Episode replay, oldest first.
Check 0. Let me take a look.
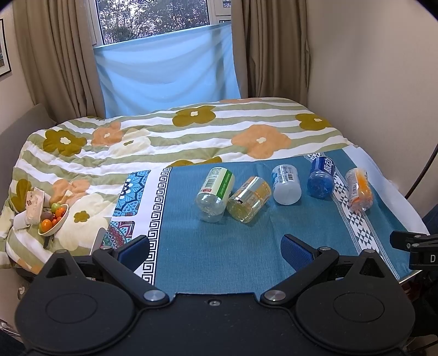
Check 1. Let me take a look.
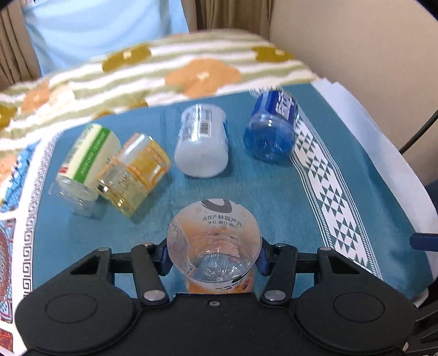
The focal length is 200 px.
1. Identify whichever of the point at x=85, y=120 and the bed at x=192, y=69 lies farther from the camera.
The bed at x=192, y=69.
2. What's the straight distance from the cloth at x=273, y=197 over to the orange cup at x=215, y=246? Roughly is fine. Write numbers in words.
Fourteen centimetres.
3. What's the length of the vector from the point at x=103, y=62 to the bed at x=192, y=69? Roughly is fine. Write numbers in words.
Fifty-one centimetres.
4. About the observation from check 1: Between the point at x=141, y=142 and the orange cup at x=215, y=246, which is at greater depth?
The point at x=141, y=142.
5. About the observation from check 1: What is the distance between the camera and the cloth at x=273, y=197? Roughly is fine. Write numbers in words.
Twenty-four centimetres.
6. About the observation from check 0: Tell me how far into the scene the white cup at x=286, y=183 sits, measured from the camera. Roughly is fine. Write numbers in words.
Thirty-nine centimetres.
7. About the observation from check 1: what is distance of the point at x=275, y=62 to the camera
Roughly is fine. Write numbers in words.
Seventy-one centimetres.
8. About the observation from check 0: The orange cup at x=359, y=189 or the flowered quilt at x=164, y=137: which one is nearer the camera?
The orange cup.
